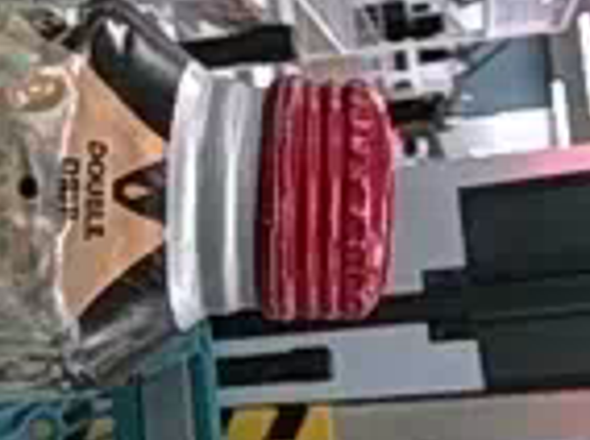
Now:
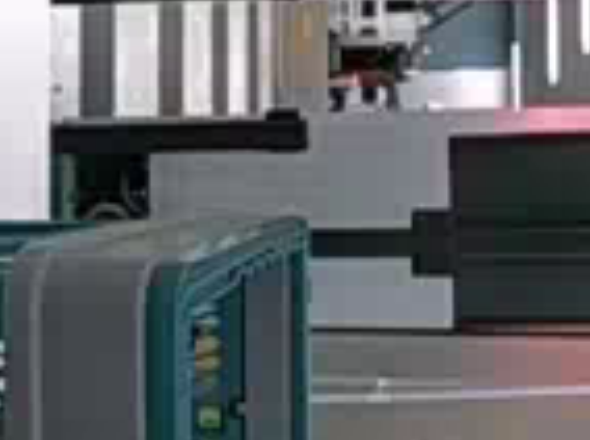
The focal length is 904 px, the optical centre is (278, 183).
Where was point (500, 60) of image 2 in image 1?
[542, 99]
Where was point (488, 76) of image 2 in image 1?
[532, 117]
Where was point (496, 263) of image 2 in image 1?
[518, 320]
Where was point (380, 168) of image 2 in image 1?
[403, 225]
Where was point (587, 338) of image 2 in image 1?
out of view
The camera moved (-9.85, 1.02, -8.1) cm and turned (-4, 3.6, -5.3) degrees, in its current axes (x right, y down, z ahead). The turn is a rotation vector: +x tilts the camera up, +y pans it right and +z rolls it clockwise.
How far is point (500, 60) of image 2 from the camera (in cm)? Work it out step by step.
In image 1: (542, 99)
Lens distortion: small
With the camera's turn undone = (542, 99) rotated by (4, -3.6, 5.3) degrees = (493, 59)
Parallax in x = 493 - 500 = -7 px, too small to triangulate
Depth by eye ≈ 708.6 cm
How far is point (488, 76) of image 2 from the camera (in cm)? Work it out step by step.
In image 1: (532, 117)
Lens distortion: small
With the camera's turn undone = (532, 117) rotated by (4, -3.6, 5.3) degrees = (481, 76)
Parallax in x = 481 - 488 = -7 px, too small to triangulate
Depth by eye ≈ 708.6 cm
